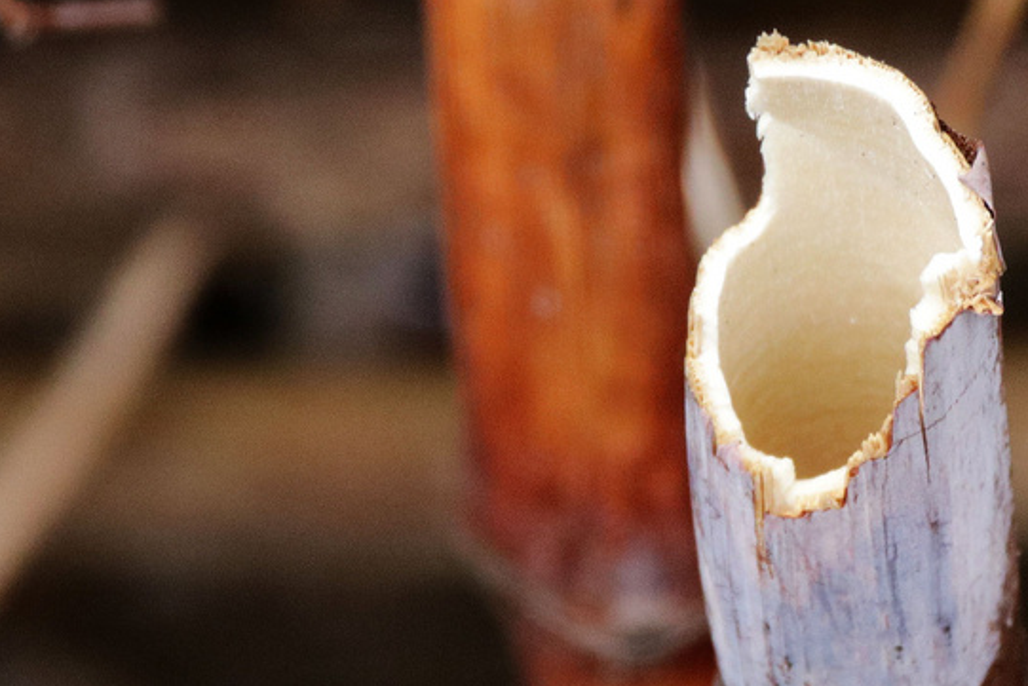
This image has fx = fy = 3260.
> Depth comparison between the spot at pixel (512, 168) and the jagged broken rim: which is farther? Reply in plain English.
The spot at pixel (512, 168) lies farther out.
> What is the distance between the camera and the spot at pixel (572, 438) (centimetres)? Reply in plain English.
Roughly 23.6 cm from the viewpoint.
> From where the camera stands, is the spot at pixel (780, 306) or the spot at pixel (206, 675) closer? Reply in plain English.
Pretty sure it's the spot at pixel (780, 306).
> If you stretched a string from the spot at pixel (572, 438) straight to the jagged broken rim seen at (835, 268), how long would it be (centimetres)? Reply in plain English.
I get 4.5 cm.
